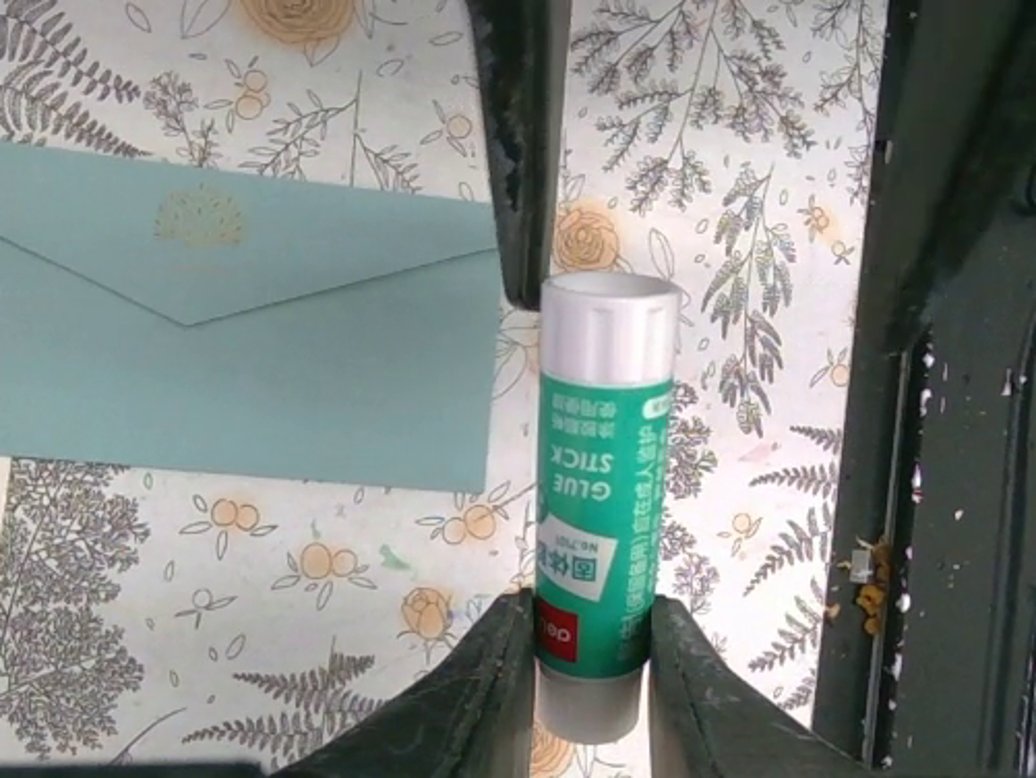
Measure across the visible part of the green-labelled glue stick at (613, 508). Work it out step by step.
True span ≈ 1.9 cm
Edge pixels: (539, 507), (663, 510)
Span in pixels = √((663 − 539)² + (510 − 507)²) = 124 px
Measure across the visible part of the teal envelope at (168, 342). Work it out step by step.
True span ≈ 10.8 cm
Edge pixels: (158, 465), (184, 168)
Span in pixels = √((184 − 158)² + (465 − 168)²) = 298 px
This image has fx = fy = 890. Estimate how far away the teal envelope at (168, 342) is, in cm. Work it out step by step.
Distance = focal length × true span / span in pixels = 890 × 10.8 / 298 = 32.3 cm
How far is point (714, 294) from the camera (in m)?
0.353
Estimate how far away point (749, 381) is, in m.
0.354
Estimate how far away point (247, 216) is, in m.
0.322
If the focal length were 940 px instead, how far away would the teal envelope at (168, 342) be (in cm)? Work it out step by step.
Distance = focal length × true span / span in pixels = 940 × 10.8 / 298 = 34.1 cm
